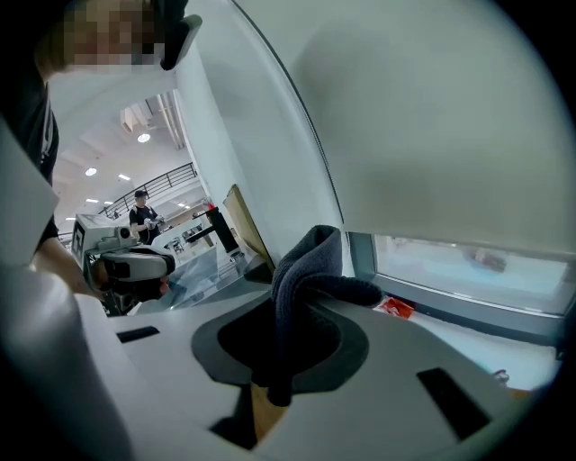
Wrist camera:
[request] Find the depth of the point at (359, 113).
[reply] 20.7 cm
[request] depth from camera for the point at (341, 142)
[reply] 27.6 cm
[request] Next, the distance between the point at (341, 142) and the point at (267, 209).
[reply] 23.6 cm
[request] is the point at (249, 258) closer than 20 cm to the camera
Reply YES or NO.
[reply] NO
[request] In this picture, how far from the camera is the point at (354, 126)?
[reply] 23.2 cm
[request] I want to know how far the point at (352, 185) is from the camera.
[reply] 31.1 cm
